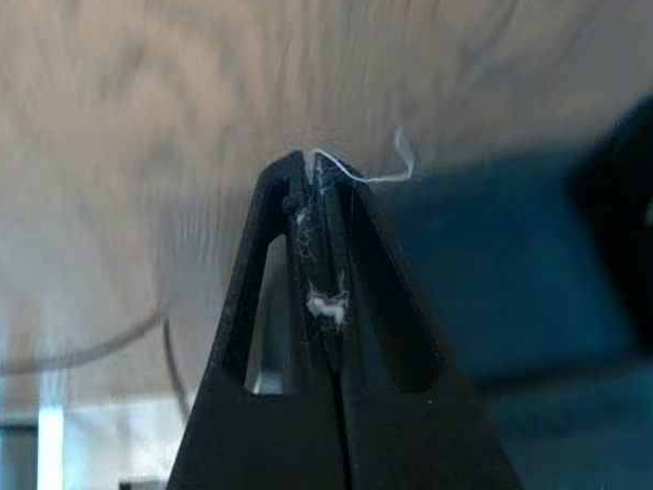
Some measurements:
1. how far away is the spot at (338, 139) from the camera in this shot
46.9 cm
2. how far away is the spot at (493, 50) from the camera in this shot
40.4 cm
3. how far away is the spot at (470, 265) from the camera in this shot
45.0 cm
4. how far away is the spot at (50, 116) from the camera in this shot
39.0 cm
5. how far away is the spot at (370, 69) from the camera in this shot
40.2 cm
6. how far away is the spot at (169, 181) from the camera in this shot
49.1 cm
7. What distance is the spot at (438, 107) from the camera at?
45.1 cm
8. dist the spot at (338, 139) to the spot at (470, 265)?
11.8 cm
